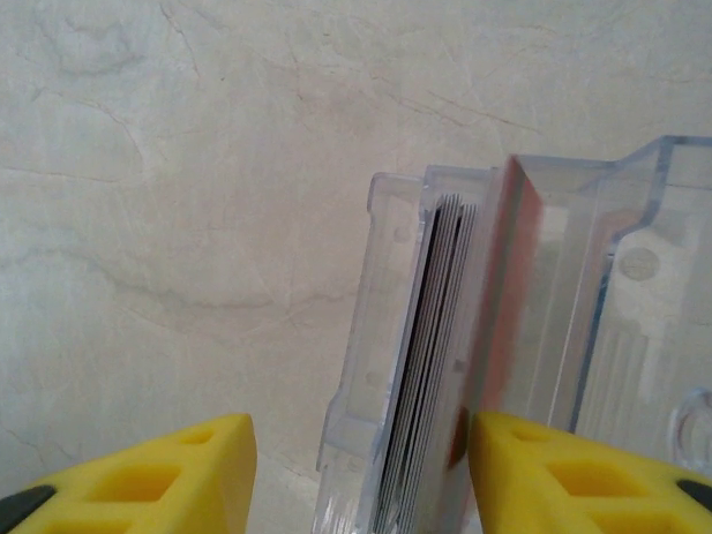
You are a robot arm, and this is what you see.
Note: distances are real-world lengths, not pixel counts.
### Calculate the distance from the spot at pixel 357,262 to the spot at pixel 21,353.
It comes to 8.9 in.

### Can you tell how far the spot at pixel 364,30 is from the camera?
It's 7.8 in away.

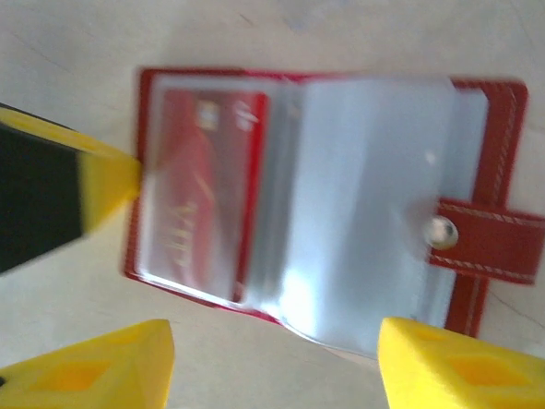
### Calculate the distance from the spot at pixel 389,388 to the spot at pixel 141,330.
It comes to 2.4 in.

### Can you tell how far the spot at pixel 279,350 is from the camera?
It's 6.2 in away.

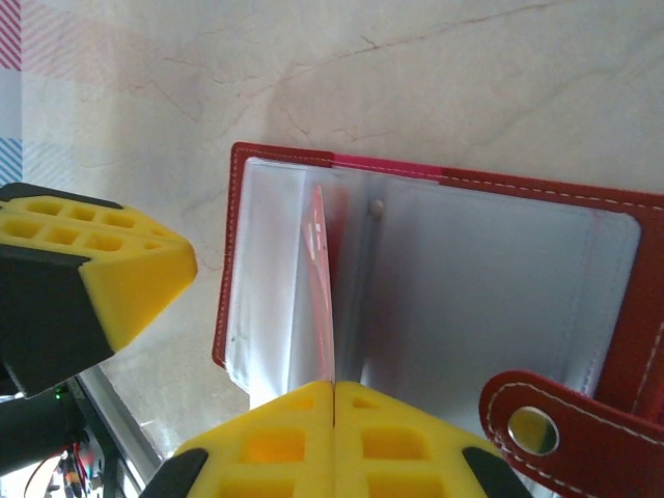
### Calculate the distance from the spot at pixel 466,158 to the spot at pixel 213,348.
It comes to 6.3 in.

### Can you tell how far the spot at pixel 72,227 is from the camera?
It's 5.4 in away.

